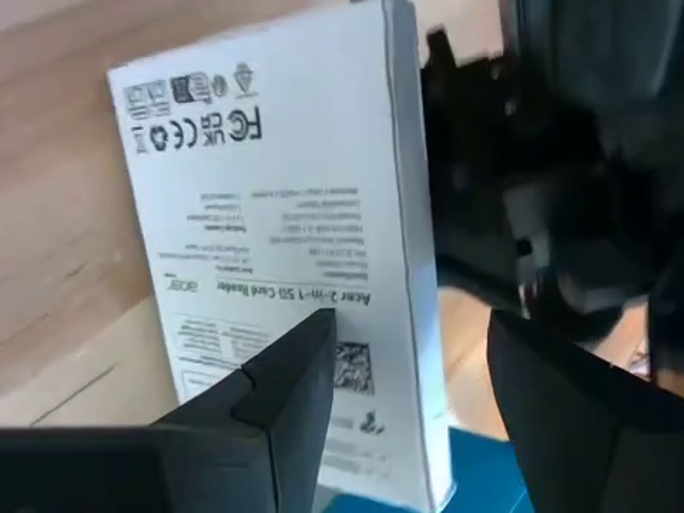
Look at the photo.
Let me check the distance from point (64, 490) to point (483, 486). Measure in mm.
173
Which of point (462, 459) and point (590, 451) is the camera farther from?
point (462, 459)
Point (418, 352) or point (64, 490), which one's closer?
point (64, 490)
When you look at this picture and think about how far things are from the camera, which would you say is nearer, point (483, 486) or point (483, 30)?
point (483, 486)
